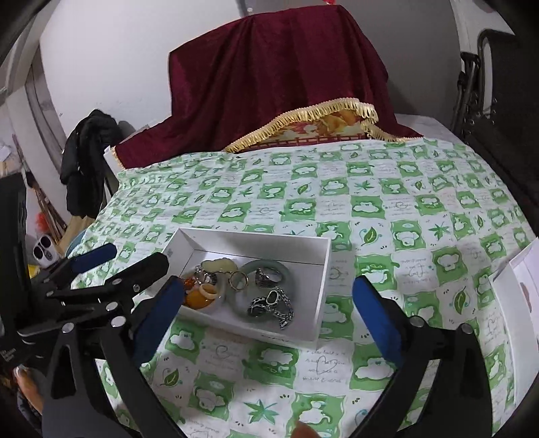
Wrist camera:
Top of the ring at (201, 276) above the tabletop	2.1 cm
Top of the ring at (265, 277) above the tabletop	1.7 cm
